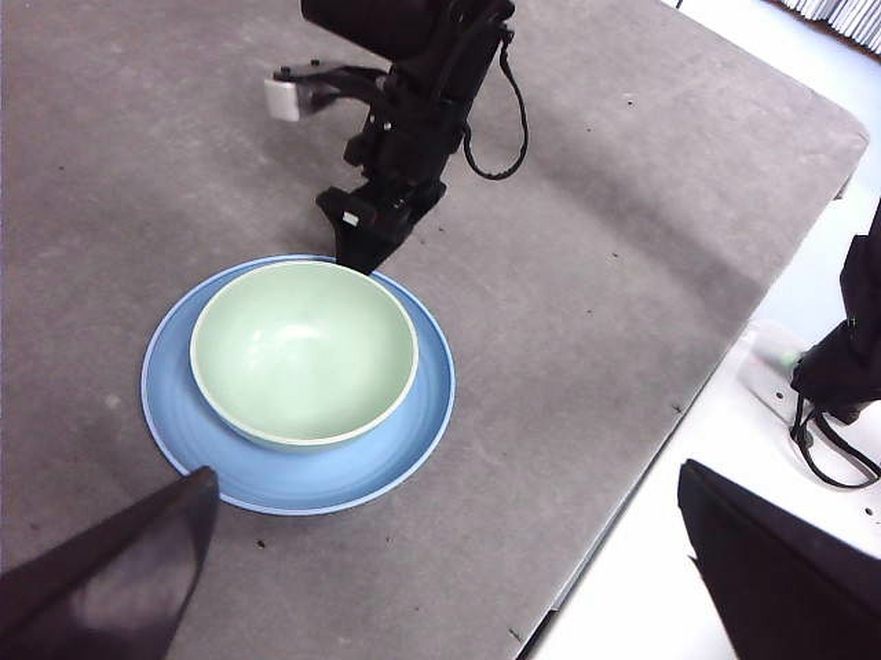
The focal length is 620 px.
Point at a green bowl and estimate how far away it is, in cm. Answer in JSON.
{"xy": [304, 349], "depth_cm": 44.6}
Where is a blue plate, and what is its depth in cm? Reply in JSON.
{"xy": [340, 477], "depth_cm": 39.3}
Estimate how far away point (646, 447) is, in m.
0.467
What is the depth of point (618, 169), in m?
0.663
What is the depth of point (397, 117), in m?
0.403
